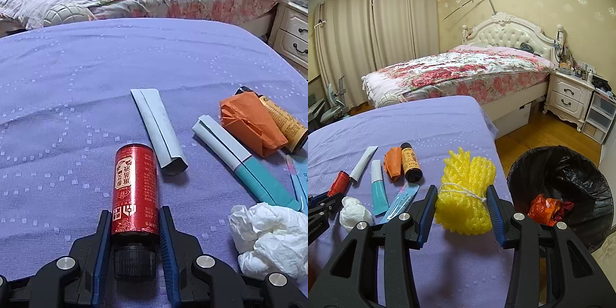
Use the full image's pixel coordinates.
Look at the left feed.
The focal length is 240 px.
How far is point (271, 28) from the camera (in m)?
1.384
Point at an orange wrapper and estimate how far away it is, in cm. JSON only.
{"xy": [250, 122], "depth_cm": 15.9}
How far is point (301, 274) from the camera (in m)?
0.080
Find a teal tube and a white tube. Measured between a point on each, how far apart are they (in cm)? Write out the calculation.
Teal tube: pixel (249, 163), depth ≈ 14.4 cm
White tube: pixel (159, 130), depth ≈ 15.8 cm
Gap across the image ≈ 6.2 cm
Depth gap = 15.8 - 14.4 = 1.4 cm
Distance = √(gap across the image² + depth gap²) = √(6.2² + 1.4²) = 6.4 cm
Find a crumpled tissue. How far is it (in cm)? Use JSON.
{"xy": [272, 243], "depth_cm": 9.0}
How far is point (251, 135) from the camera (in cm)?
15.8
